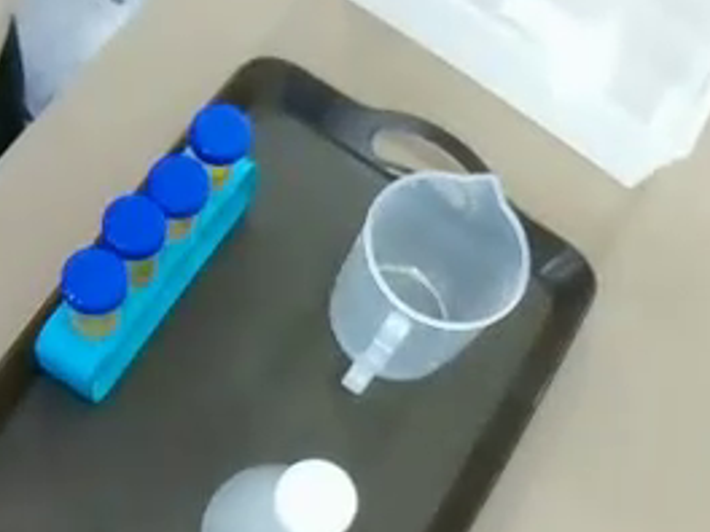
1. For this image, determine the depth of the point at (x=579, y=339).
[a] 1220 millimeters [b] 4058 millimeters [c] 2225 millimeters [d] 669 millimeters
d
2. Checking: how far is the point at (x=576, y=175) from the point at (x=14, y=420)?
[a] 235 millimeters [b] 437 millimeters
b
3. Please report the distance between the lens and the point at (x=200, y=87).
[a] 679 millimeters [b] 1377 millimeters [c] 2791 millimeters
a
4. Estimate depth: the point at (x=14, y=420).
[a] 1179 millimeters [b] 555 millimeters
b
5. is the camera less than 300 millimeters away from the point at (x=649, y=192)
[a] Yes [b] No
b
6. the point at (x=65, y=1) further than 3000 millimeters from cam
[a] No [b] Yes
a
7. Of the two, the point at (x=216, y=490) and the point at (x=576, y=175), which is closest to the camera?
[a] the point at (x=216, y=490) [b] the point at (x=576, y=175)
a
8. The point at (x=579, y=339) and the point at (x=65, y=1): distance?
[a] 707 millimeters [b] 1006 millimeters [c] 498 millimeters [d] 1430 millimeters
d
